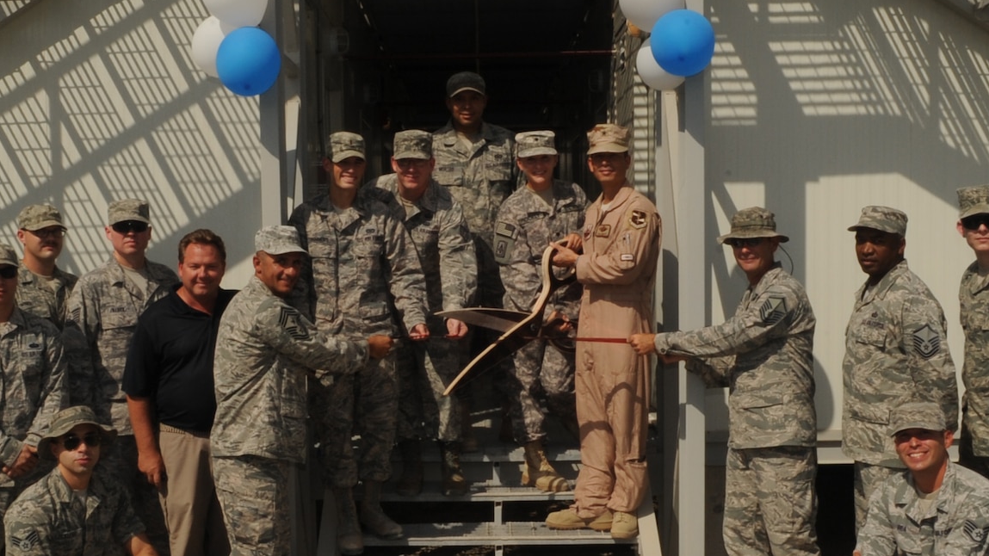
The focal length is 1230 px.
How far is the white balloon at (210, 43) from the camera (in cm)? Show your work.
Edge pixels: (214, 16), (202, 73)
True span ~ 27.0 cm
Apparent span = sqrt((214 - 202)**2 + (73 - 16)**2) = 58 px
Distance = focal length * true span / apparent span = 1230 * 27.0 / 58 = 572.6 cm
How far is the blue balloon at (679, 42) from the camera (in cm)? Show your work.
Edge pixels: (684, 8), (684, 76)
True span ~ 29.5 cm
Apparent span = 76 - 8 = 68 px
Distance = focal length * true span / apparent span = 1230 * 29.5 / 68 = 533.6 cm
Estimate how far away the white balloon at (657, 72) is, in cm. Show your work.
Edge pixels: (642, 43), (680, 85)
True span ~ 26.7 cm
Apparent span = sqrt((680 - 642)**2 + (85 - 43)**2) = 57 px
Distance = focal length * true span / apparent span = 1230 * 26.7 / 57 = 576.2 cm
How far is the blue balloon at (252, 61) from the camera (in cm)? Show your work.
Edge pixels: (248, 26), (248, 96)
True span ~ 30.2 cm
Apparent span = 96 - 26 = 70 px
Distance = focal length * true span / apparent span = 1230 * 30.2 / 70 = 530.7 cm
